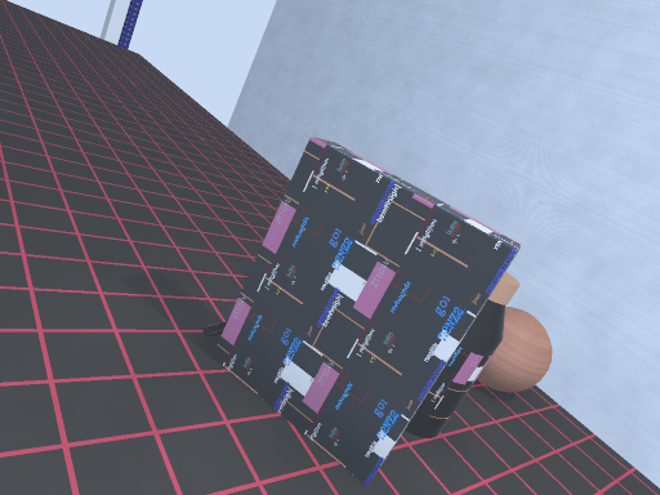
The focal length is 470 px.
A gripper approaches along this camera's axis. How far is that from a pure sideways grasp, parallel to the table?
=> 17 degrees.
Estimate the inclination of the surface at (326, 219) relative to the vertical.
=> 0 degrees.
